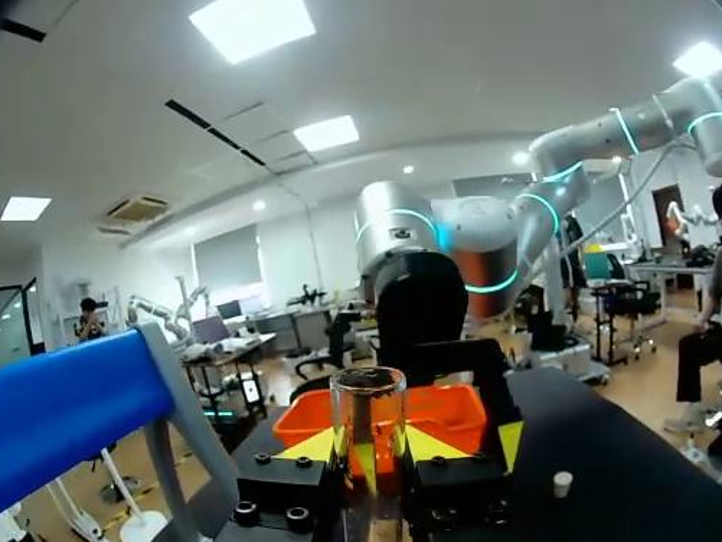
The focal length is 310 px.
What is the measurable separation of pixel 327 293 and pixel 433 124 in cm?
294.6

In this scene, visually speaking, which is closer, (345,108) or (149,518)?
(149,518)

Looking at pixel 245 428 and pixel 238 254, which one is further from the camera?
pixel 238 254

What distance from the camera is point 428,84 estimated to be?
2.344 metres

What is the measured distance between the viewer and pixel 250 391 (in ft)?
8.296

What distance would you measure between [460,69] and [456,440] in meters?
2.744

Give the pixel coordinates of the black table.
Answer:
(642,532)

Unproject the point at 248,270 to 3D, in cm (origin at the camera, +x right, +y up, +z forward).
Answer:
(-212.5, 5.5, 555.3)

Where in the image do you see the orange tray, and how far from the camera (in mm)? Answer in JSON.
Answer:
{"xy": [454, 405], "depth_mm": 454}

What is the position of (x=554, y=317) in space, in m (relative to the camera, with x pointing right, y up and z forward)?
(1.576, -0.334, 2.127)

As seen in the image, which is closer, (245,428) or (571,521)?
(571,521)

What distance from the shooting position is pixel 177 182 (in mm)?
3060

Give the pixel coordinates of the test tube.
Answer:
(371, 502)

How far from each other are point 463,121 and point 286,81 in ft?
6.905

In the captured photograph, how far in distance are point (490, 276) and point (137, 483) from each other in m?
2.407

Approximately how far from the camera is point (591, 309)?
3.545 meters

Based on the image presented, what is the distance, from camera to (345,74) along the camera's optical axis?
2.066 metres

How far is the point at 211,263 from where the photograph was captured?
565.7cm

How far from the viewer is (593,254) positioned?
2013 mm

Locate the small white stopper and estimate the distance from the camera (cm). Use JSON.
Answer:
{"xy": [562, 483], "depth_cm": 21.1}

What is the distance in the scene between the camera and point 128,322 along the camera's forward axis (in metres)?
2.155
